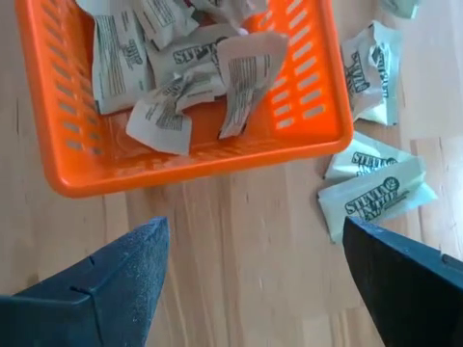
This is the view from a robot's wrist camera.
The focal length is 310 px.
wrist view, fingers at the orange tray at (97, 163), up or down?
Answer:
up
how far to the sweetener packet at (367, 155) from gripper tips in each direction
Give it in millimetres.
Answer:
72 mm right, 0 mm up, 84 mm forward
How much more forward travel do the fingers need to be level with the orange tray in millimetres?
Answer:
~35 mm
